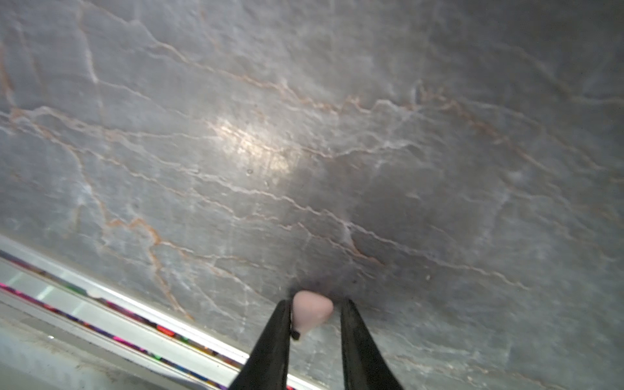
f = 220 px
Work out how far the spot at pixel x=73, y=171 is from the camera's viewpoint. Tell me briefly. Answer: About 89 millimeters.
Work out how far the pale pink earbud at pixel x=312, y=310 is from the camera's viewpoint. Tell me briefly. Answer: About 90 millimeters.
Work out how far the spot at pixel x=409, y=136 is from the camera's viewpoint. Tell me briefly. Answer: About 66 millimeters.
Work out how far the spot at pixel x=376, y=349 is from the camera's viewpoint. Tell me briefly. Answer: About 67 millimeters.
